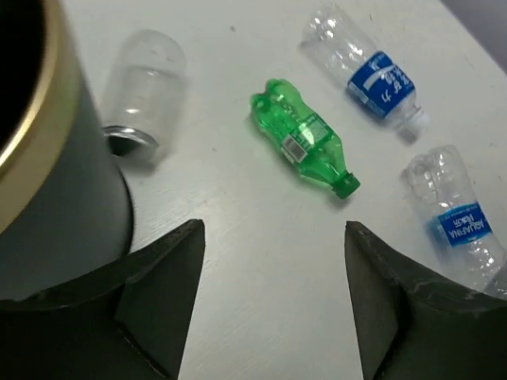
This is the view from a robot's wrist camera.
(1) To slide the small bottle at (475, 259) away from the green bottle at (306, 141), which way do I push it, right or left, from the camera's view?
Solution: right
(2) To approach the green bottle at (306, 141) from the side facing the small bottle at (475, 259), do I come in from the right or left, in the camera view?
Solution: right
